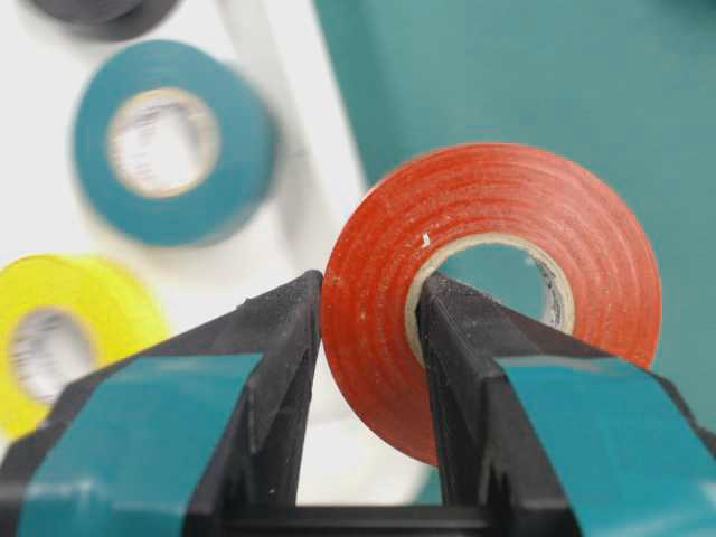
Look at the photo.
1. What's the depth to the red roll near (492, 214), in millimetres?
125 millimetres.
2. What's the depth to point (452, 518), in millimetres?
61 millimetres.
3. What's the depth to point (21, 408), in millimetres?
258 millimetres.
4. What's the depth to point (270, 209), in millimetres?
252 millimetres.
5. What's the depth to point (317, 472), in millimetres?
229 millimetres.
